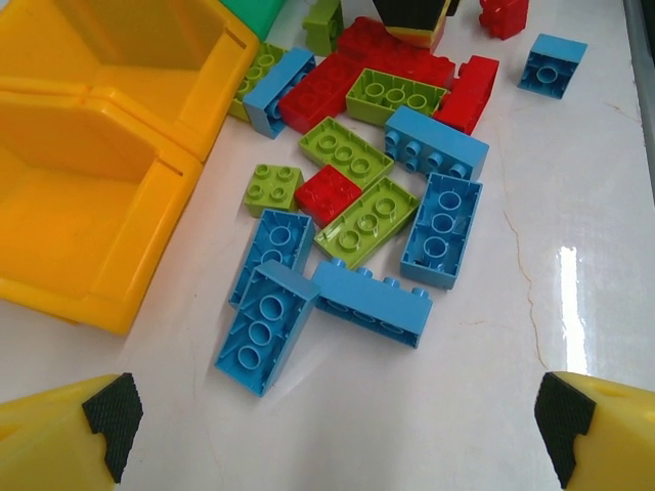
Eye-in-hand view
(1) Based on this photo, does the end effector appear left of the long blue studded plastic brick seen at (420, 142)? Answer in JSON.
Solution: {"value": true}
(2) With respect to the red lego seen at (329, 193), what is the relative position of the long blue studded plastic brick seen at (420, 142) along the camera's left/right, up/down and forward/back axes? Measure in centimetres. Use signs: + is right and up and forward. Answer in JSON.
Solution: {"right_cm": 5.7, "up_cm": 3.1, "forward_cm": -0.5}
